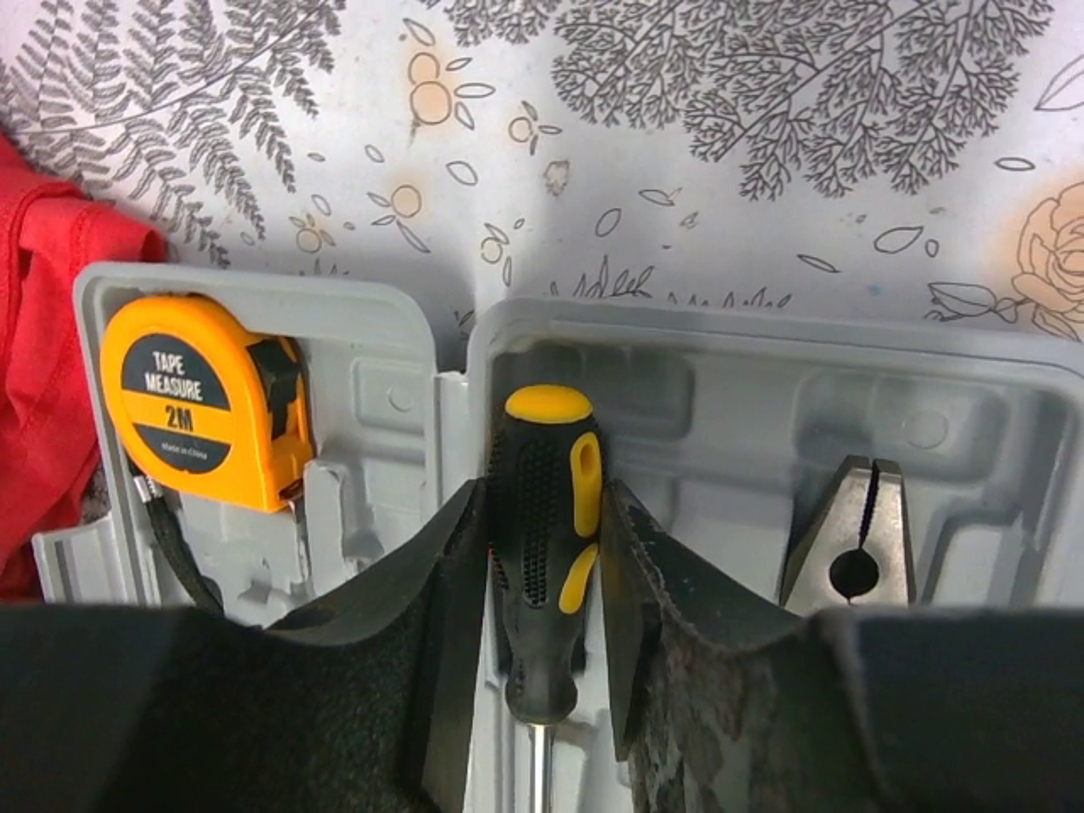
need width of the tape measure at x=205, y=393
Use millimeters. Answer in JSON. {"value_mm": 61}
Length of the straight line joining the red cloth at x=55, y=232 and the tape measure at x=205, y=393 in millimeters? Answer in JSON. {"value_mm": 78}
